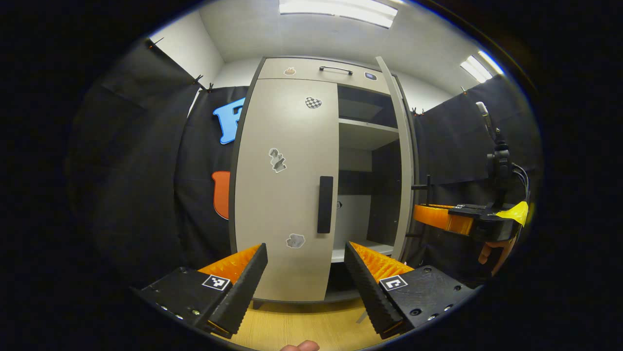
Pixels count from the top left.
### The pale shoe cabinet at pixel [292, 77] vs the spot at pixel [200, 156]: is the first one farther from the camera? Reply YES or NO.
NO

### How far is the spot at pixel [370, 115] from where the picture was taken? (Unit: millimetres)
approximately 639 millimetres

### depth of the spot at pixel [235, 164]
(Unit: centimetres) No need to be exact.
approximately 34 centimetres

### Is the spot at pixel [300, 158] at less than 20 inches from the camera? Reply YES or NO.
YES

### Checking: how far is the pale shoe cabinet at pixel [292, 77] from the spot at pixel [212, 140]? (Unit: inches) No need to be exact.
approximately 26 inches

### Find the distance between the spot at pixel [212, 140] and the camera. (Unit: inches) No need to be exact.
approximately 30 inches

